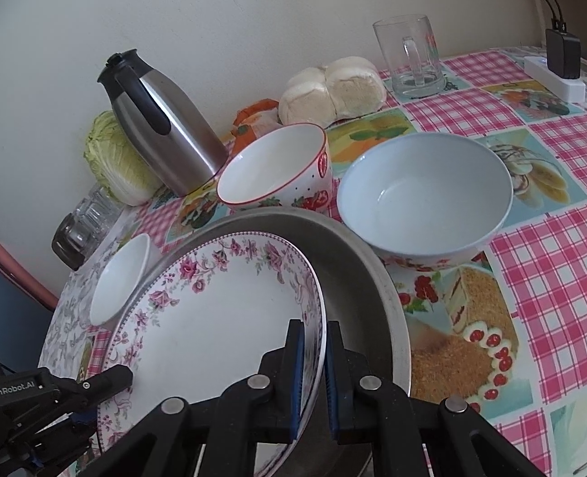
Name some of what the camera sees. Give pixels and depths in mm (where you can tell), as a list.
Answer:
- floral plate (213,316): 188 mm
- pale blue bowl (427,193): 185 mm
- strawberry bowl (277,170): 288 mm
- checked tablecloth (576,261)
- steel pan (363,279): 131 mm

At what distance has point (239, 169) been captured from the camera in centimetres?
28.3

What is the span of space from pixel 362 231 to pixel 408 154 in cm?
8.0

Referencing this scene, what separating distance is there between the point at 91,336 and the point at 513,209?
553 mm

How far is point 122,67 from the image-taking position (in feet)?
1.009

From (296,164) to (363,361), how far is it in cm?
22.3

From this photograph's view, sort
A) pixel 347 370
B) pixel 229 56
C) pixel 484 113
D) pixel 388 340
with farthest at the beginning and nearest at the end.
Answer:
pixel 229 56
pixel 484 113
pixel 388 340
pixel 347 370

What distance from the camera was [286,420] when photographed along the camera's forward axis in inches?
2.56

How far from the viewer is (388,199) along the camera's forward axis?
0.196m

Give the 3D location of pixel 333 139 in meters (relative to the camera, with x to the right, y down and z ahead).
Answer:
(0.049, -0.125, 0.334)

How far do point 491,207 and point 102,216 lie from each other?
2.248 feet

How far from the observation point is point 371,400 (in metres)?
0.067

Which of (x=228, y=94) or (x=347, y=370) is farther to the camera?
(x=228, y=94)

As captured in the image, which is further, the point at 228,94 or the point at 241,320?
the point at 228,94

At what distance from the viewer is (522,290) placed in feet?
0.434

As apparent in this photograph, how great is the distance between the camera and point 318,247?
0.538ft

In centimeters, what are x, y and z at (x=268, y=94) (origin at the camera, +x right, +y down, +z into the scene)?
(-5.5, -30.1, 52.8)

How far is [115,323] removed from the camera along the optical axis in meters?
0.228
